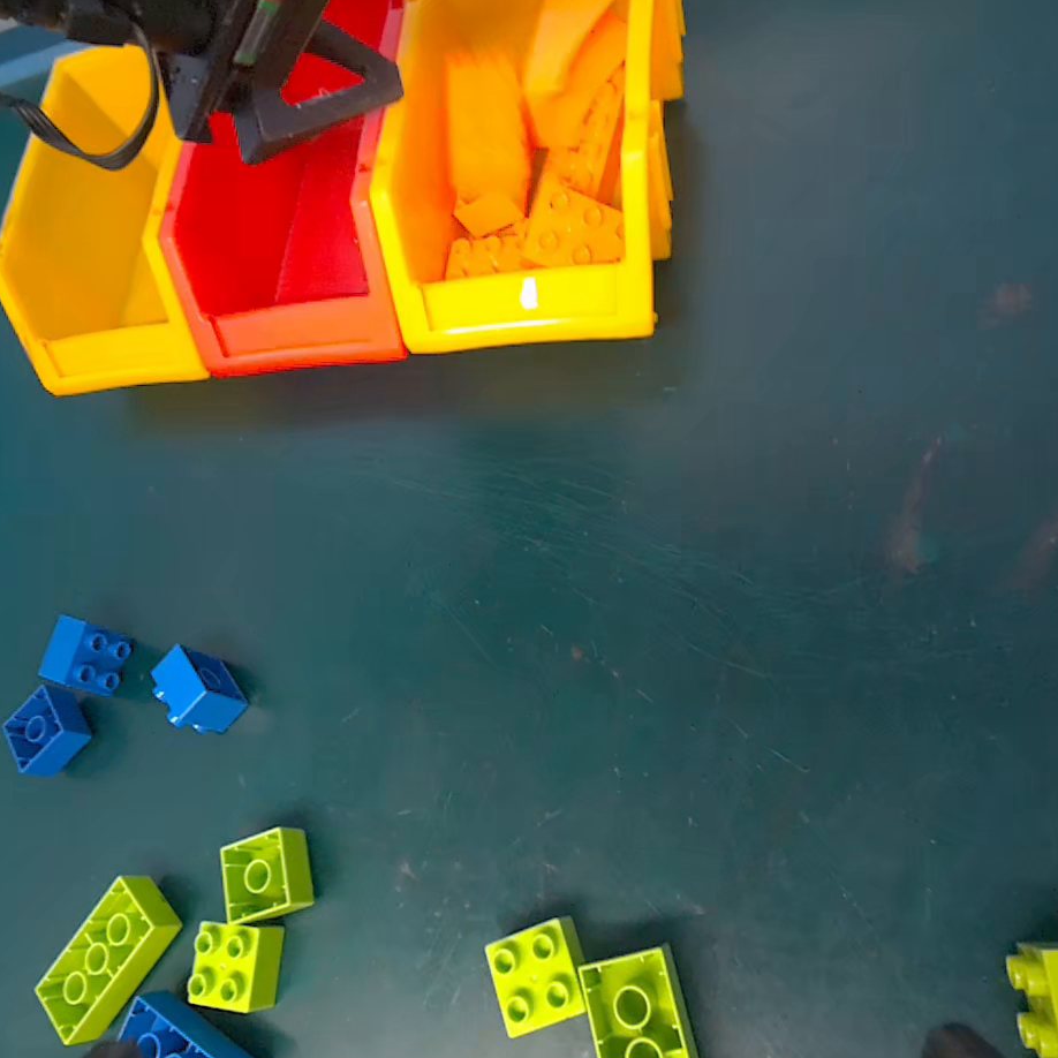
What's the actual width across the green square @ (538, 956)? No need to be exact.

3 centimeters

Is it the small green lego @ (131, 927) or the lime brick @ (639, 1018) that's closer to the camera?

the lime brick

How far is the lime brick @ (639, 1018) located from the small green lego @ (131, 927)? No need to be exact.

23 centimeters

